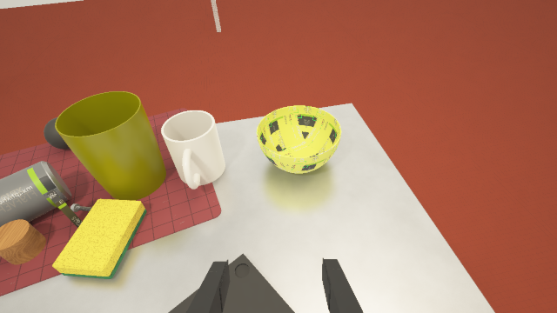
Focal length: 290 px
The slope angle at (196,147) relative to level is 90 degrees.
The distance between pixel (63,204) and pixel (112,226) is 6.3cm.
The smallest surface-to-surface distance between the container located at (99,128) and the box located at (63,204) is 4.3cm.
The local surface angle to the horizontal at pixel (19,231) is 0 degrees.
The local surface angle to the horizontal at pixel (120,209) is 0 degrees.
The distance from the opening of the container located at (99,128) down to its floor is 12.0cm.
